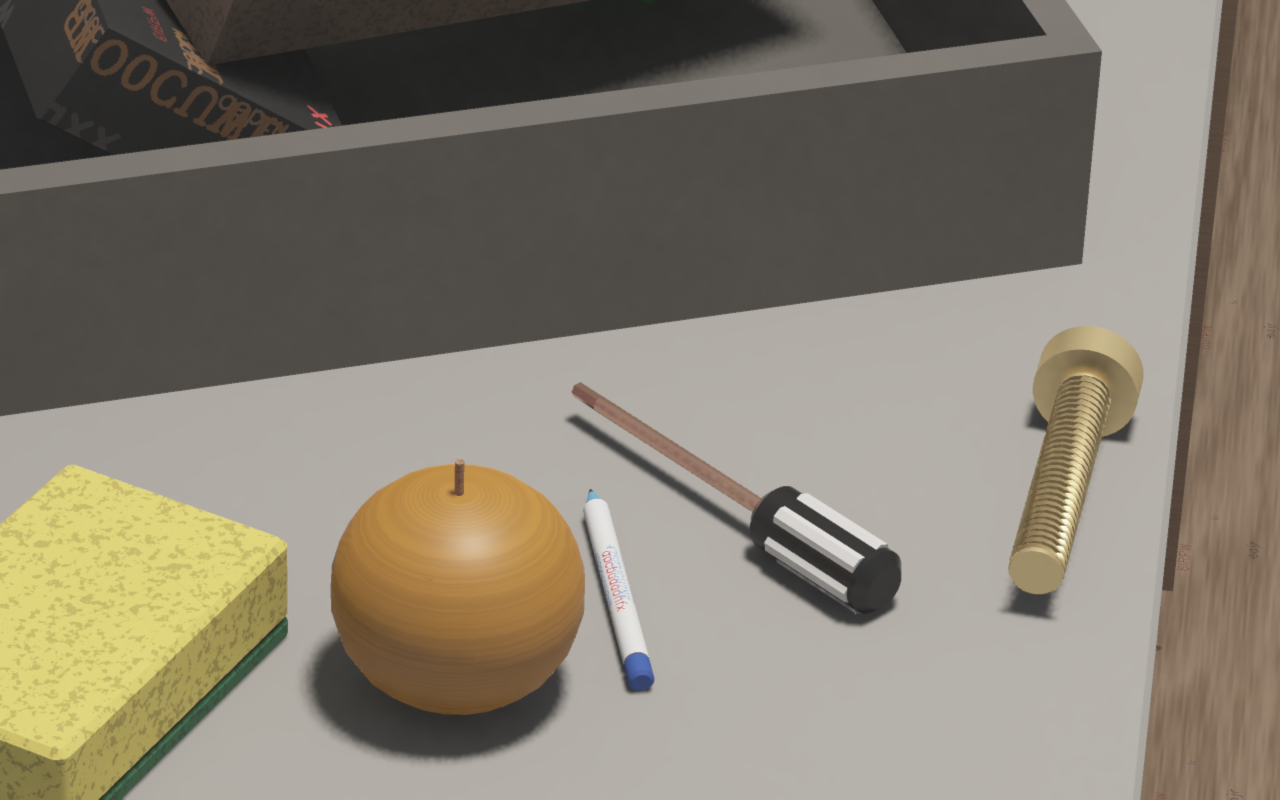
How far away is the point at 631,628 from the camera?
4.583 ft

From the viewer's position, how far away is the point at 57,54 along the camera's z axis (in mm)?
1515

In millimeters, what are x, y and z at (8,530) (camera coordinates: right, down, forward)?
(-169, 35, 1383)

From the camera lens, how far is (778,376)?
151.2cm

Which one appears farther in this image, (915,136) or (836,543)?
(915,136)

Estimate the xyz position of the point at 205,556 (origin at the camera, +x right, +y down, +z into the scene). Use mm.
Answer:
(-116, 42, 1376)

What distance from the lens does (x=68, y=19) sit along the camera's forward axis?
1519mm

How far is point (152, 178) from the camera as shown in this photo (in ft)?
4.77

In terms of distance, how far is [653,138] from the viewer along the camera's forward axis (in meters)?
1.50

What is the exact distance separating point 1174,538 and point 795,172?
1.30 m

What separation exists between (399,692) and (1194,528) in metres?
1.54

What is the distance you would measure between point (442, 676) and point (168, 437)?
0.17m

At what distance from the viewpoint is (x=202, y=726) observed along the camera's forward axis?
1368 millimetres

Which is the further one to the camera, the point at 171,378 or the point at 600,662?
the point at 171,378

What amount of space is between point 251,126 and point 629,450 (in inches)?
6.17

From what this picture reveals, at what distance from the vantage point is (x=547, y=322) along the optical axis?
1.52m

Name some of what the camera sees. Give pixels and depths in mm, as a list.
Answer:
- screwdriver (787, 524): 1420 mm
- bolt (1077, 414): 1461 mm

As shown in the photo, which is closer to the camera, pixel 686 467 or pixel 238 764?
pixel 238 764
